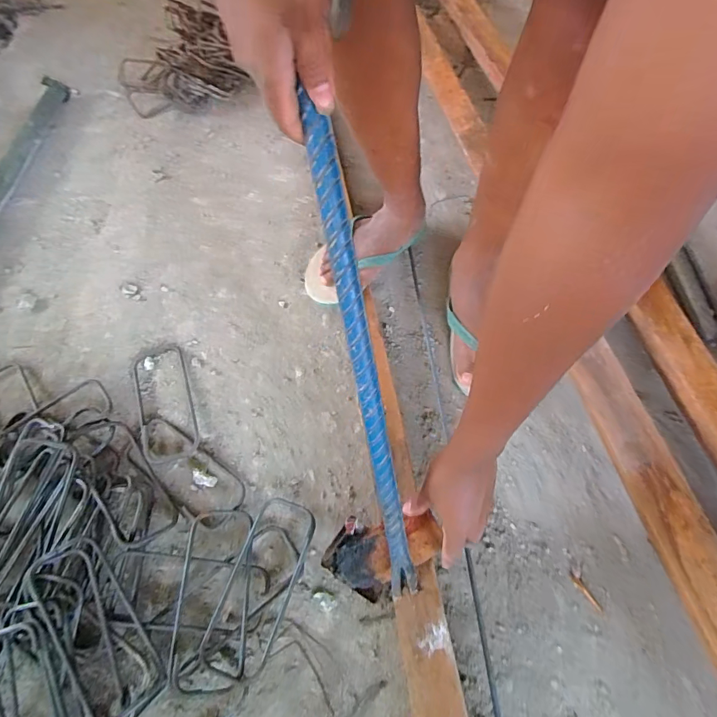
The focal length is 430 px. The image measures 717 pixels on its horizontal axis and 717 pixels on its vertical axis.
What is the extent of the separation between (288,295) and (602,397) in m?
0.53

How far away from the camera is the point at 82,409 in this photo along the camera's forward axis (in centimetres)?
68.1

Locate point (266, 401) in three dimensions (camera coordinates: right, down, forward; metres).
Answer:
(-0.147, 0.069, 0.683)

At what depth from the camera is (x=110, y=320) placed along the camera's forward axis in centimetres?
76.4

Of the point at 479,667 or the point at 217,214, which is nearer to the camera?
the point at 479,667

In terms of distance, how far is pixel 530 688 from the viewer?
496 mm

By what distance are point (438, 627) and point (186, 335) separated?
0.58 meters

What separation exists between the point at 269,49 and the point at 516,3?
1.38m

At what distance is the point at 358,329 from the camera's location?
37.3 centimetres

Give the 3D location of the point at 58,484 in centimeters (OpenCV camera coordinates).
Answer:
(-40.6, 17.0, 57.5)

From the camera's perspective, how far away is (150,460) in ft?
2.06

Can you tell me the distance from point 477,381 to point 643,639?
42.8cm

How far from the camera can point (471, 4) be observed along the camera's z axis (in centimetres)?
105.7

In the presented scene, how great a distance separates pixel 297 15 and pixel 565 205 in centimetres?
18.9

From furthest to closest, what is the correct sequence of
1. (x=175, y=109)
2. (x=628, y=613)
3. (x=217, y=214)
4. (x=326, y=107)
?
(x=175, y=109), (x=217, y=214), (x=628, y=613), (x=326, y=107)

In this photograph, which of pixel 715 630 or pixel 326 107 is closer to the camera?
pixel 326 107

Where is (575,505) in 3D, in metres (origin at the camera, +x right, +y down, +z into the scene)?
(0.298, 0.202, 0.585)

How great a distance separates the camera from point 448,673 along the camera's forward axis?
18.09 inches

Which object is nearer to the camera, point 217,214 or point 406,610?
point 406,610

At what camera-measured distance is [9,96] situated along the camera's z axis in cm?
113.8

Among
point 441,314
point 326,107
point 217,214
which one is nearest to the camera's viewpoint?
point 326,107

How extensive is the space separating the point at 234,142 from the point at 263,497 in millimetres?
810

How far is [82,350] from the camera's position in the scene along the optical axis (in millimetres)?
736
